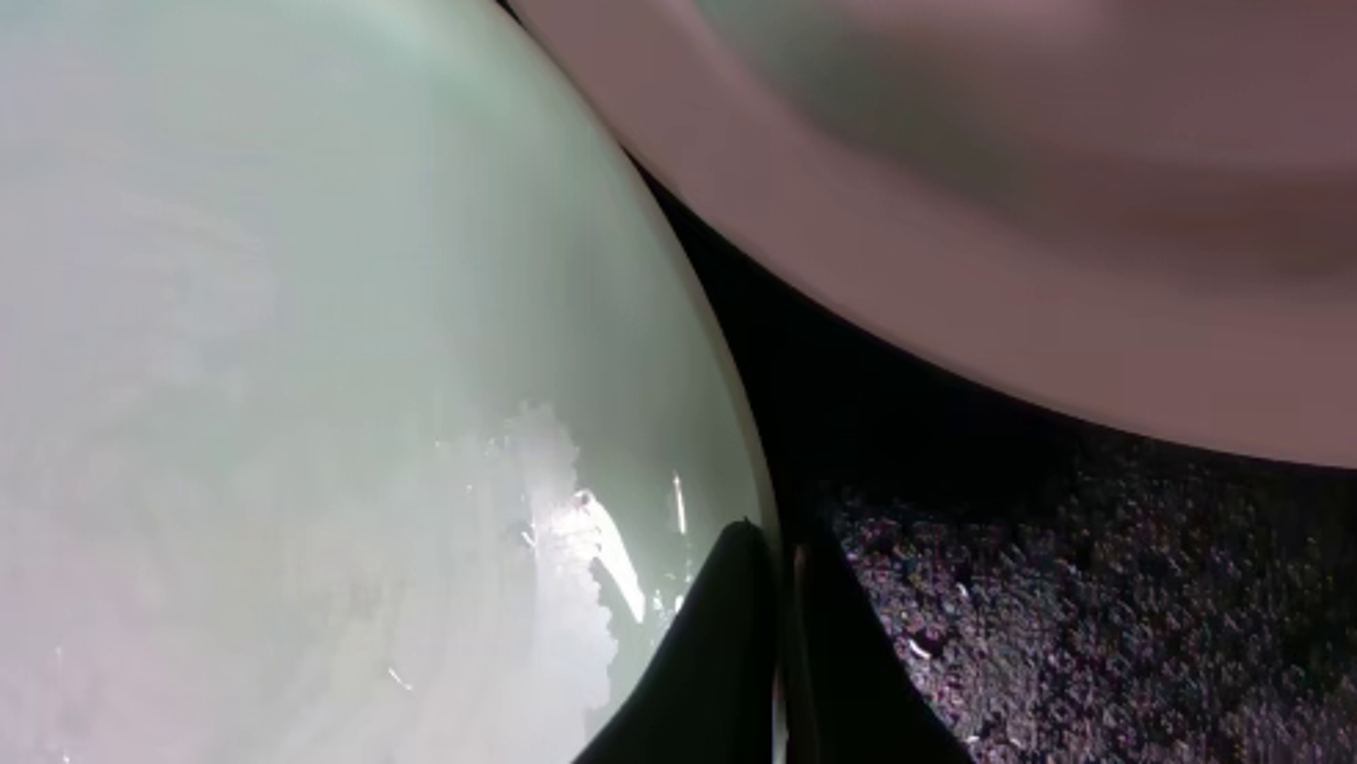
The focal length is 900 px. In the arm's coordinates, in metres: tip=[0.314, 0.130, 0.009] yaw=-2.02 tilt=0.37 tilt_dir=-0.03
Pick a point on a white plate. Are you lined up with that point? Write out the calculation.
White plate: pixel (324, 473)
Going straight down, the gripper lands at: (791, 509)
Gap right in the picture ≈ -0.066 m
Gap up in the picture ≈ 0.001 m
Picture right, in the arm's axes = (cos(yaw), sin(yaw)) = (cos(-2.02), sin(-2.02)) = (-0.434, -0.901)
Picture up, in the arm's axes = (-sin(yaw), cos(yaw)) = (0.901, -0.434)
Move = gap right · picture right + gap up · picture up = -0.066 · (-0.434, -0.901) + 0.001 · (0.901, -0.434) = (0.030, 0.059) m
Target = tip + move = (0.314, 0.130) + (0.030, 0.059) = (0.344, 0.189) m
Length of the move = √(0.030² + 0.059²) = 0.066 m
Lined up (within 0.02 m)? 0.066 ≥ 0.02, so no
